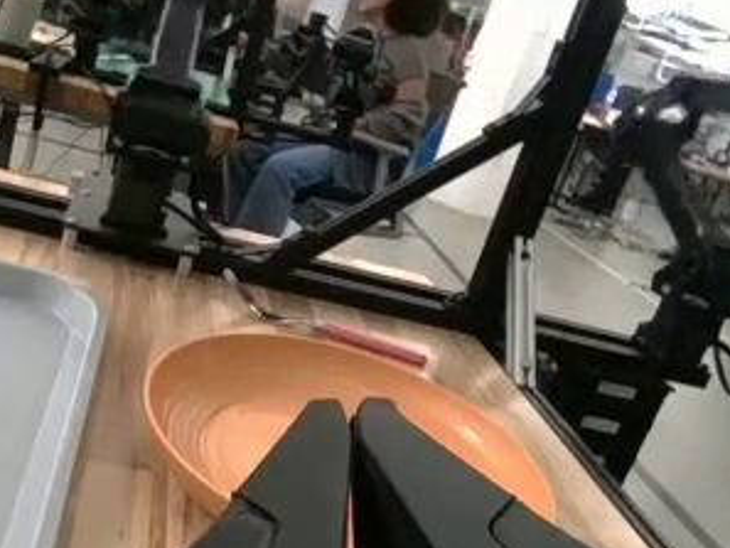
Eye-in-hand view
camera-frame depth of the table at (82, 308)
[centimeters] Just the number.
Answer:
55.4
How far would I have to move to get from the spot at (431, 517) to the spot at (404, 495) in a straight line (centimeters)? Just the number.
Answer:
0.5
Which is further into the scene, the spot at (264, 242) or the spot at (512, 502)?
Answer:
spot at (264, 242)
